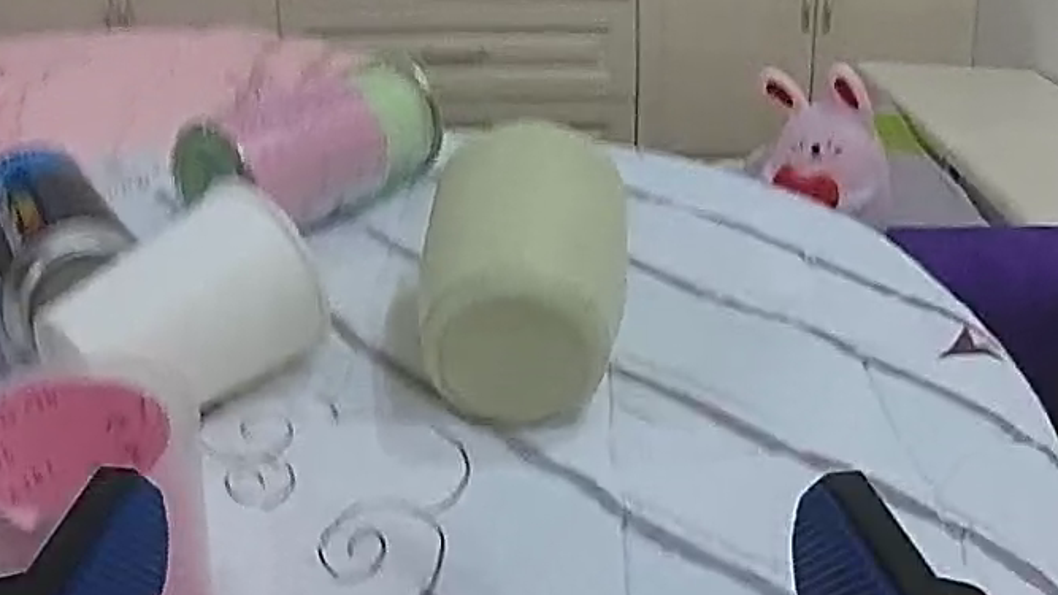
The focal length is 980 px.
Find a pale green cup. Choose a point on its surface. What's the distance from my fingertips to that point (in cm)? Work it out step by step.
Where the fingertips would meet: pixel (483, 501), depth ~ 12.9 cm
Pale green cup: pixel (524, 249), depth ~ 31.2 cm
Ahead = object depth - fingertip depth = 31.2 - 12.9 = 18.3 cm
Right of the fingertips ~ 1.4 cm
Down from the fingertips ~ -3.1 cm
Total distance = sqrt(ahead**2 + right**2 + down**2) = sqrt(18.3**2 + 1.4**2 + (-3.1)**2) = 18.6 cm
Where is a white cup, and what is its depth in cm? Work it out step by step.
Location: (216, 299)
Opposite edges: (134, 245), (236, 393)
Size in pixels = sqrt((236 - 134)**2 + (393 - 245)**2) = 180 px
Actual size ~ 6.1 cm
Distance = focal length * actual size / size in pixels = 980 * 6.1 / 180 = 33.2 cm
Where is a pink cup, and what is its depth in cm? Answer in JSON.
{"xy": [3, 464], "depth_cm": 19.8}
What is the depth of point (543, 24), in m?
2.065
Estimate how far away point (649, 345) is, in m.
0.365
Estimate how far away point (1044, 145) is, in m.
1.288
